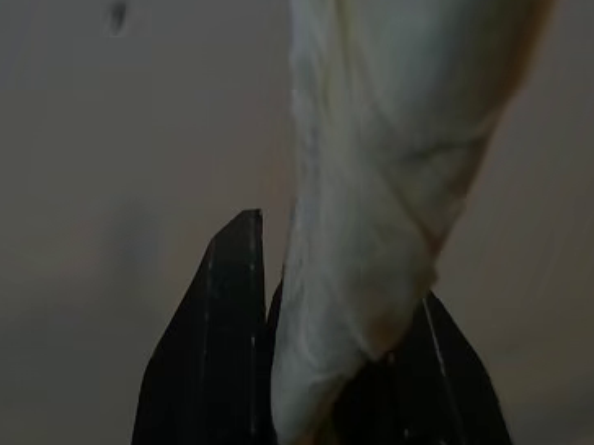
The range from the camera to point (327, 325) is 0.067 metres.
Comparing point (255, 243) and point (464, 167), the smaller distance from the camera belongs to point (464, 167).
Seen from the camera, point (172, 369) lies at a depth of 0.075 metres.
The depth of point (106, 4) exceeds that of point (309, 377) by 0.195 metres.
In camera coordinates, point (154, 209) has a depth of 0.346 metres.
